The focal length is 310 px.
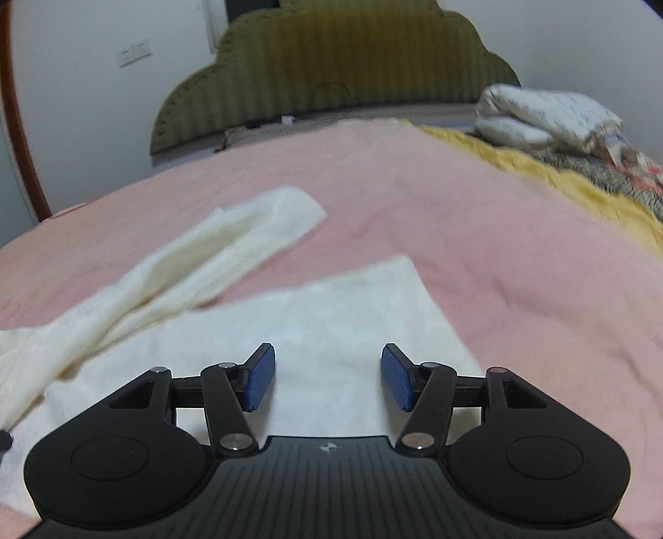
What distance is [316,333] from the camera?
0.641ft

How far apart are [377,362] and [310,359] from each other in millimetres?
39

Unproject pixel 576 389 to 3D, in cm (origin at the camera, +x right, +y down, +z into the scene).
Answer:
(14.5, 6.5, 13.2)

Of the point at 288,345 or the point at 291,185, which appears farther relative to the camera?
the point at 291,185

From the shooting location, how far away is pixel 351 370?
0.559 ft

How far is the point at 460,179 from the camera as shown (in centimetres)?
37.9

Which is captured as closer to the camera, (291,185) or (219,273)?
(219,273)

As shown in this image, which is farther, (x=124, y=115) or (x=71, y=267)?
(x=124, y=115)

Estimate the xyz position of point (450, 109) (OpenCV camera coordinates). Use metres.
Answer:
(0.560, -0.792, 1.219)

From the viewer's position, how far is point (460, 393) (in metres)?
0.087

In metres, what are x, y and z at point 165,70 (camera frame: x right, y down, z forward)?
(-0.754, -0.955, 1.034)

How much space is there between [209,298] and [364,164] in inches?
13.13

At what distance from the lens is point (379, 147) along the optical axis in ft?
1.731

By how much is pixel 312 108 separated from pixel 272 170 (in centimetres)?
100.4

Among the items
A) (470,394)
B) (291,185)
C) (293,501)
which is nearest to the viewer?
(293,501)

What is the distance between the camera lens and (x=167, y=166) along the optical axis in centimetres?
129.1

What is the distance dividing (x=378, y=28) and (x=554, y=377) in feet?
5.203

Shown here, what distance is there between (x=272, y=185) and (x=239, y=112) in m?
1.052

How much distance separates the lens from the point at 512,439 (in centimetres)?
5.2

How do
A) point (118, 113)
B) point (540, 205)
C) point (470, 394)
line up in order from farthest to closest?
point (118, 113) > point (540, 205) > point (470, 394)

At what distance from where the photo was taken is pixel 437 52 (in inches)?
48.13

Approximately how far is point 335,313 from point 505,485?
0.559 ft

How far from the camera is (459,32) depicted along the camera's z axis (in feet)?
3.802
